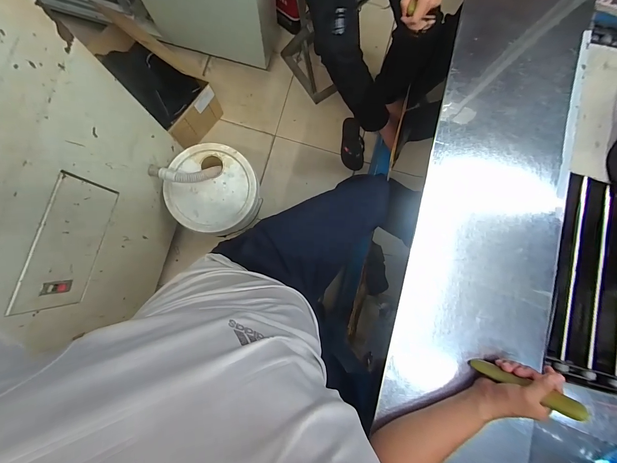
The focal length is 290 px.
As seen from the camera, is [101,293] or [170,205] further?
[170,205]

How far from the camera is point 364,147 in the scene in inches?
52.10

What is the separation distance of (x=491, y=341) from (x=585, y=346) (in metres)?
0.250

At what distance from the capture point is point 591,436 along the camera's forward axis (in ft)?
1.999

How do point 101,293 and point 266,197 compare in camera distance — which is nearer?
point 101,293

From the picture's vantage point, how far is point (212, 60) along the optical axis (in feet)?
4.425

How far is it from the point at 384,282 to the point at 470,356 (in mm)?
211

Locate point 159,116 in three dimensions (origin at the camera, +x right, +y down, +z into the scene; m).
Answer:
(-0.575, -0.442, 1.123)

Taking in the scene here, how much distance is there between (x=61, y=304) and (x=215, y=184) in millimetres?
514

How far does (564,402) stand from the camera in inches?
18.72

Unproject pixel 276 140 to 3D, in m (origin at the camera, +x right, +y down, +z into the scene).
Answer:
(-0.149, -0.417, 1.333)

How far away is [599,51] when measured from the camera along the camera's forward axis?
68.4cm

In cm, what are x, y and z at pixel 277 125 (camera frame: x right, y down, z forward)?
(-14.1, -48.4, 133.5)

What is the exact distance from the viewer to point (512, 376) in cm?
51.3

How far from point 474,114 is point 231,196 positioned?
71.4cm

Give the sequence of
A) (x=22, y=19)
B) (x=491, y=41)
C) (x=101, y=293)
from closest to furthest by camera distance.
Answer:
(x=22, y=19) < (x=491, y=41) < (x=101, y=293)

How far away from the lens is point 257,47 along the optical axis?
1.120m

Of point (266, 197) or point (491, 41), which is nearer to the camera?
point (491, 41)

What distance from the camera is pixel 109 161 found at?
2.306 ft

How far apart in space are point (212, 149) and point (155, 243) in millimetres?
381

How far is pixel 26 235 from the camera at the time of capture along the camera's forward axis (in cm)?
54.3

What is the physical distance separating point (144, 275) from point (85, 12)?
103.0cm

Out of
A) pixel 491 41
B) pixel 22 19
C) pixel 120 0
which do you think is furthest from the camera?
pixel 120 0
